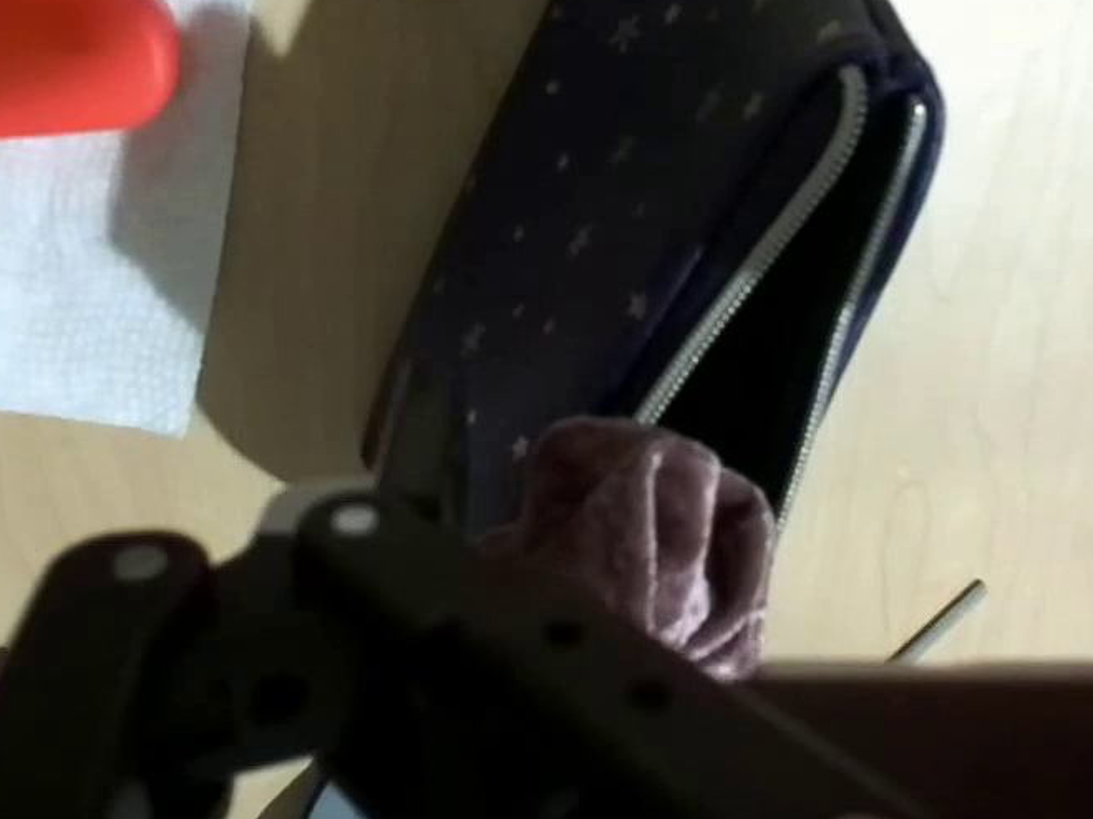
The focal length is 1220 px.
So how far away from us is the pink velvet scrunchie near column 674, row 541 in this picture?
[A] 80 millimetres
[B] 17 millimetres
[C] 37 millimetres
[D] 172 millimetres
[D]
